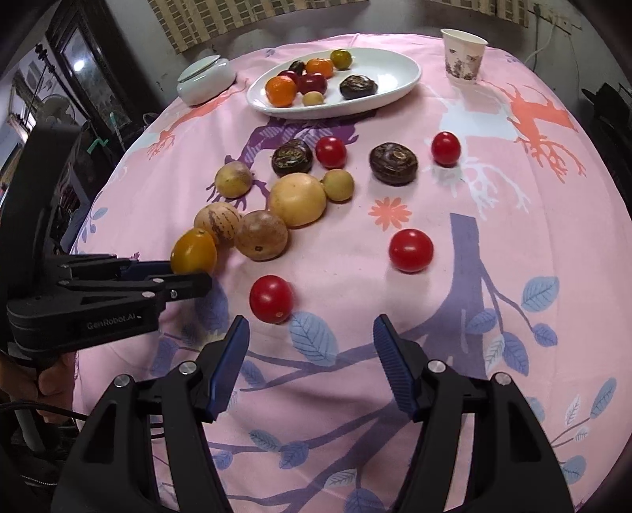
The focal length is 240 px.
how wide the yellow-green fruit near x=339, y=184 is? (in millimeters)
25
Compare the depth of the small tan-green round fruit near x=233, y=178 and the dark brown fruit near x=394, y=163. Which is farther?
small tan-green round fruit
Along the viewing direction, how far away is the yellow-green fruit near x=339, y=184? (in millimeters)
188
